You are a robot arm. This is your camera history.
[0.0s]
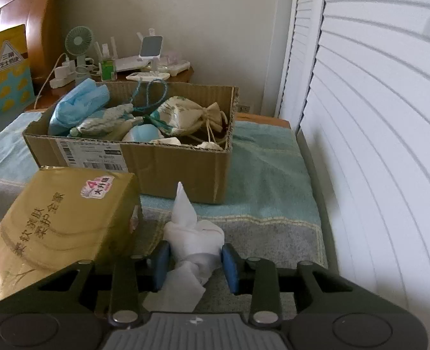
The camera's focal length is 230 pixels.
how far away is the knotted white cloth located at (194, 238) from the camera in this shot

Looks like 5.3 inches.

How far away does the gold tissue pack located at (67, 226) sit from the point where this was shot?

4.9 inches.

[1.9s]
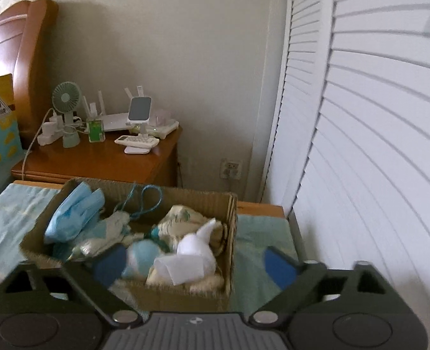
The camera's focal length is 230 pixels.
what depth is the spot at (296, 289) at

2.7 inches.

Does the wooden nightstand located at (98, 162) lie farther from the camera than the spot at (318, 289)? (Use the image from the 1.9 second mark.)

Yes

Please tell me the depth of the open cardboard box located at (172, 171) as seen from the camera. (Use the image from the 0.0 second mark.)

It's 8.0 inches away.

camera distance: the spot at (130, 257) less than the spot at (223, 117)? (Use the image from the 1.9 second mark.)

Yes

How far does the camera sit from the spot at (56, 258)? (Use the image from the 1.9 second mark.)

Its depth is about 8.7 inches.

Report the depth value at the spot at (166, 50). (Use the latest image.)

Maybe 29.4 inches.

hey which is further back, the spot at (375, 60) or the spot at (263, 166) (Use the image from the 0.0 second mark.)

The farther one is the spot at (263, 166).

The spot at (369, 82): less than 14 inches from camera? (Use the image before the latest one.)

Yes

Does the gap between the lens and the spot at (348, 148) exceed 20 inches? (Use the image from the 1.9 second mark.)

No

